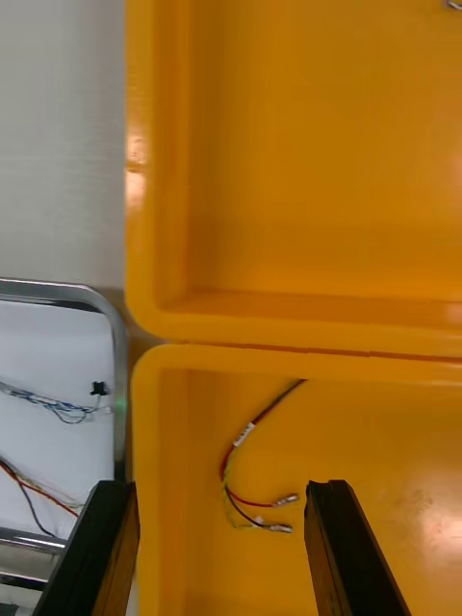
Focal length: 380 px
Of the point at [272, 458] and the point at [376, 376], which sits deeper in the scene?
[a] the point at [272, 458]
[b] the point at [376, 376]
a
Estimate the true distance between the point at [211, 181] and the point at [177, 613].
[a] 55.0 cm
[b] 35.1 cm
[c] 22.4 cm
b
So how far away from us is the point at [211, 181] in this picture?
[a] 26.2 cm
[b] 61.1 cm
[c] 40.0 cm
a
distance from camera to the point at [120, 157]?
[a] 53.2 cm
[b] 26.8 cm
b
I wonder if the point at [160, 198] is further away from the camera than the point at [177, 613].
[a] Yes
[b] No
b
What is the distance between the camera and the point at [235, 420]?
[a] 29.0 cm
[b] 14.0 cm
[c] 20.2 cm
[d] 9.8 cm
a
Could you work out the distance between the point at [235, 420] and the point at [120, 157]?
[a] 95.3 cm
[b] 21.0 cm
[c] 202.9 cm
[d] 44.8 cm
b
